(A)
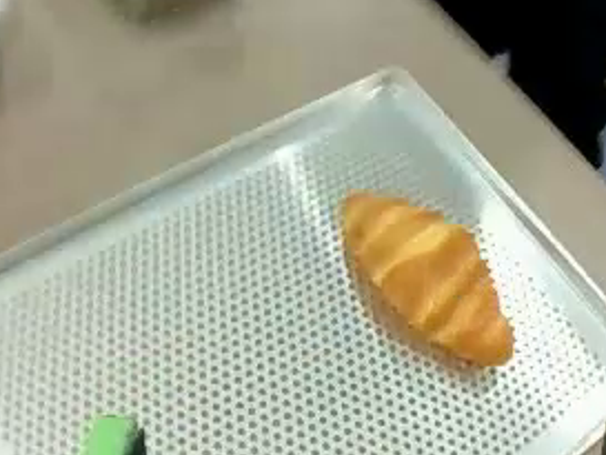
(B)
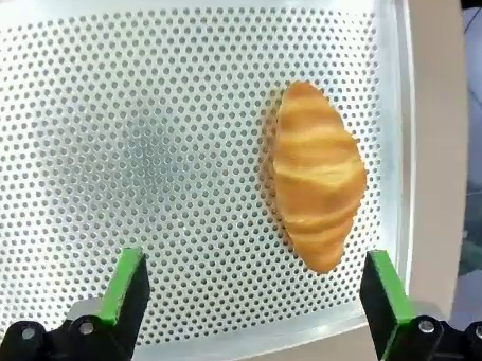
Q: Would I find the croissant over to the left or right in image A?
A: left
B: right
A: B: right
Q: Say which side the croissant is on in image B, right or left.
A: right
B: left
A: A: right
